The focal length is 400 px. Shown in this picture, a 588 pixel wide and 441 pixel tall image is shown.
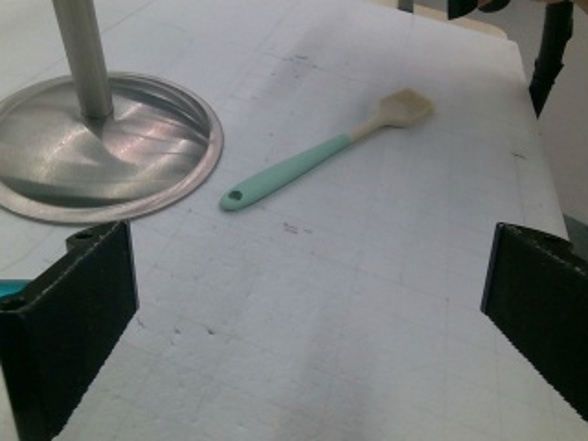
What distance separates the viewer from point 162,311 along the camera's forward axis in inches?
6.92

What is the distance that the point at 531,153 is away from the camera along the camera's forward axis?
0.315 m

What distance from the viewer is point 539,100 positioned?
392 millimetres

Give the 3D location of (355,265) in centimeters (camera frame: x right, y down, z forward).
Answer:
(3.2, 2.4, 21.3)

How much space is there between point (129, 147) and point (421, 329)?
0.192m

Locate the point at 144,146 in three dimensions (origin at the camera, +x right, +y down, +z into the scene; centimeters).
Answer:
(-9.2, -4.6, 23.9)

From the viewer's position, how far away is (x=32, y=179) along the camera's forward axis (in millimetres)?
207

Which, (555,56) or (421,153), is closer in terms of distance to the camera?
(421,153)

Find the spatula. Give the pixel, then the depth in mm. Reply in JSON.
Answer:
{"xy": [313, 157], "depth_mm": 259}

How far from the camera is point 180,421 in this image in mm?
148

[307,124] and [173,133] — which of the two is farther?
[307,124]

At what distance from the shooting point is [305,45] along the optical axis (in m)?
0.376

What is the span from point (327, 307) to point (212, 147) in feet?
0.412

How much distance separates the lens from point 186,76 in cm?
30.7

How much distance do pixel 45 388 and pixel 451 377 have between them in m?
0.168

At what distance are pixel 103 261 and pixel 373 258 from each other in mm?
161

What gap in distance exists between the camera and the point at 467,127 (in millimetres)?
325

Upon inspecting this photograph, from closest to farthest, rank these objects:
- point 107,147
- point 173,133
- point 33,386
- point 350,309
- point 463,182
point 33,386 → point 350,309 → point 107,147 → point 173,133 → point 463,182
